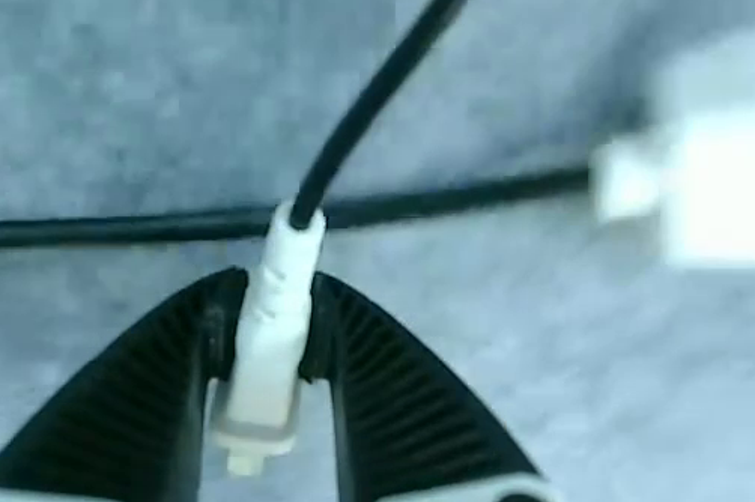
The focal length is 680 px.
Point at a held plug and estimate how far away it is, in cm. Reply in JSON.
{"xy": [263, 337], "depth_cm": 11.1}
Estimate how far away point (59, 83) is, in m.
0.109
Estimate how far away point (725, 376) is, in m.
0.150
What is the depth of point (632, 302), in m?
0.136
